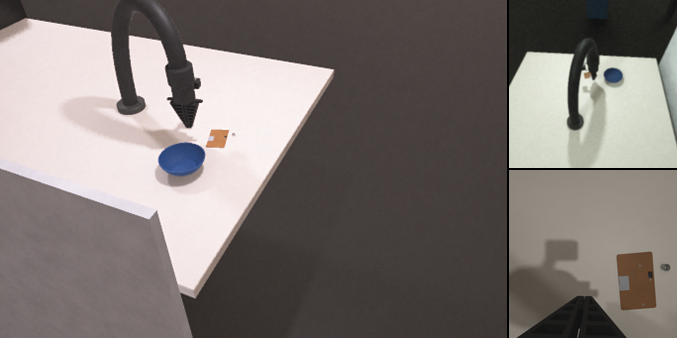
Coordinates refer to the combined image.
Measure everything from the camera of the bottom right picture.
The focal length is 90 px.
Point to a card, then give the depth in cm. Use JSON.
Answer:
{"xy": [636, 280], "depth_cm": 13.4}

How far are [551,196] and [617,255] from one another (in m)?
0.135

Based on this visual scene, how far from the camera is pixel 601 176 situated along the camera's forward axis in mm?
132

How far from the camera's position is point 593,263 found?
5.31 inches

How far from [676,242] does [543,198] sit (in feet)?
0.698

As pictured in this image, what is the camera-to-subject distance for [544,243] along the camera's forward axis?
5.31 inches

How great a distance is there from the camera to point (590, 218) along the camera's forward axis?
134mm

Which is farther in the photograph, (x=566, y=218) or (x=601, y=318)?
(x=566, y=218)

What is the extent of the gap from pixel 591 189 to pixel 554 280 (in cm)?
14.8

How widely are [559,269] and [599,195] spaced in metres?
0.128

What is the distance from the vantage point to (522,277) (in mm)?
136

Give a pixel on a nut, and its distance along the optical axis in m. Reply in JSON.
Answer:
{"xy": [667, 267], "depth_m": 0.132}

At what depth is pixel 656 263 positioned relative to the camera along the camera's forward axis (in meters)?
0.134

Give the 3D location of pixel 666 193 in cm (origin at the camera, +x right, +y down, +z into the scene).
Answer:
(11.0, -9.1, 13.2)

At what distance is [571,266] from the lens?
13.5 centimetres

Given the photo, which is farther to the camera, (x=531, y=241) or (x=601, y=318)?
(x=531, y=241)

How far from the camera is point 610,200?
0.436ft

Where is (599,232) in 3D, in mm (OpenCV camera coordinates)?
(9, -32, 134)
